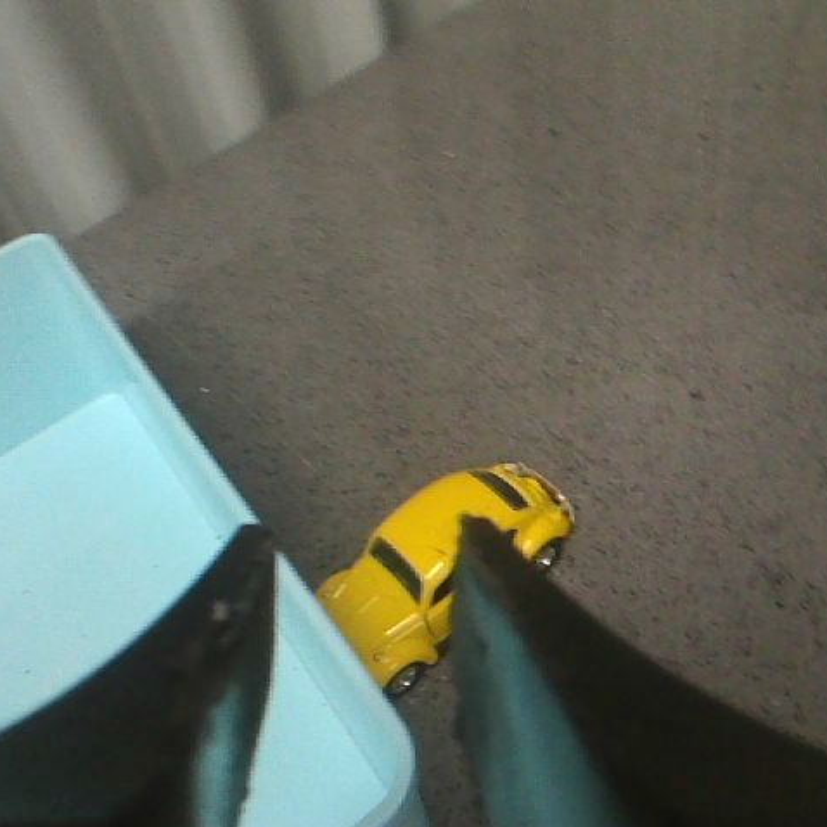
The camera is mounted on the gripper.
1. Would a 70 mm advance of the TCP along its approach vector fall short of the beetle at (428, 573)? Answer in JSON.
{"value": true}
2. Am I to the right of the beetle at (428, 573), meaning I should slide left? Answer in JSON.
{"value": false}
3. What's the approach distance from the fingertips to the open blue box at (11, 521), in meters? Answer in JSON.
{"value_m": 0.259}
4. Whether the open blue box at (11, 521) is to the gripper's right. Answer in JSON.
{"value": false}
